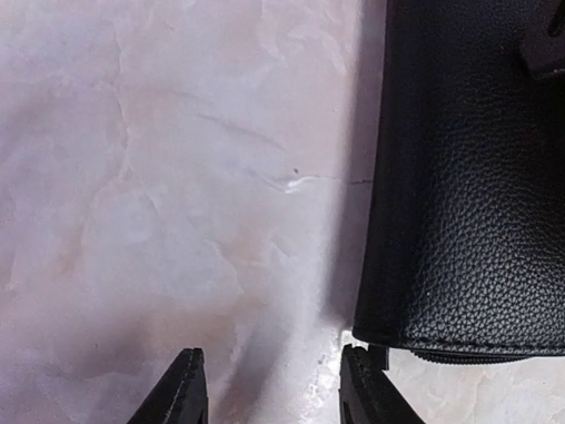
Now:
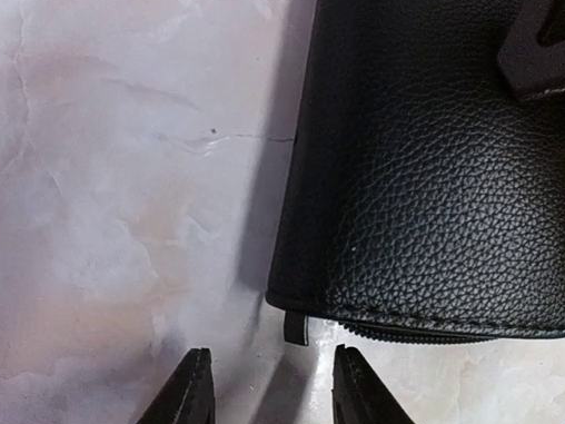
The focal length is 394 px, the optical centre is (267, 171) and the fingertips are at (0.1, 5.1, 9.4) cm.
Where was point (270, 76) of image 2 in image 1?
[345, 126]
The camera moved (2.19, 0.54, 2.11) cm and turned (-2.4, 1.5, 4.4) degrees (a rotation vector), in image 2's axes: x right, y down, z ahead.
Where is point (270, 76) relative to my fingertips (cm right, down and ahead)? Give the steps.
Same point in image 1: (345, 126)
Lens distortion: small
With the camera's turn undone = (345, 126) rotated by (2.4, -1.5, -4.4) degrees = (330, 104)
Shift in x = 330 - 270 = 60 px
Pixels from centre = 330 - 267 = 63 px
Depth = (focal length * move right - pixels from centre * move ahead) / shift = (394 * 2.19 - 63 * 2.11) / 60 = (862.86 - 132.93) / 60 = 729.93 / 60 = 12.2 cm
Right of the camera = (x - centre x) * depth / focal length = (270 - 267) * 12.2 / 394 = 0.1 cm
Down from the camera = (y - centre y) * depth / focal length = (76 - 171) * 12.2 / 394 = -2.9 cm
Offset = (right, down, depth) - fingertips = (0.1, -2.9, 12.2) - (0.1, 5.1, 9.4) = (0.0, -8.0, 2.8) cm
Would the fingertips close on that exact spot? no
